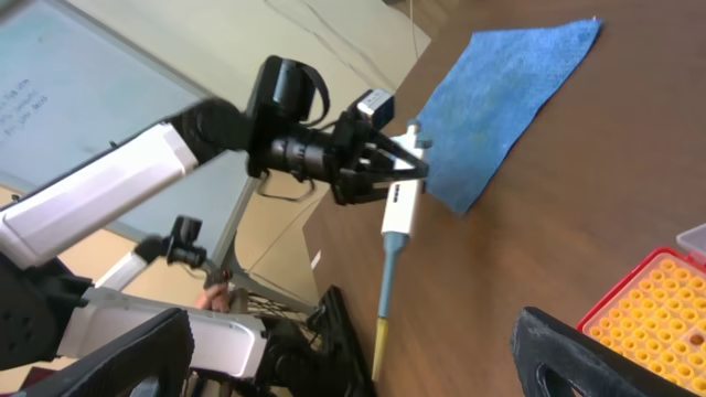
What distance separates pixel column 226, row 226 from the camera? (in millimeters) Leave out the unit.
1313

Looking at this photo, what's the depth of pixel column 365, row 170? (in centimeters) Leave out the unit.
37.8

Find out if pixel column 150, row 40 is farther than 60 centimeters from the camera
yes

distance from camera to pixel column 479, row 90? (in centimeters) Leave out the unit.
61.6

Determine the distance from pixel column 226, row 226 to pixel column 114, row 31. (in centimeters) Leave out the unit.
93.0

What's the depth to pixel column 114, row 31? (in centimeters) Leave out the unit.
143.9

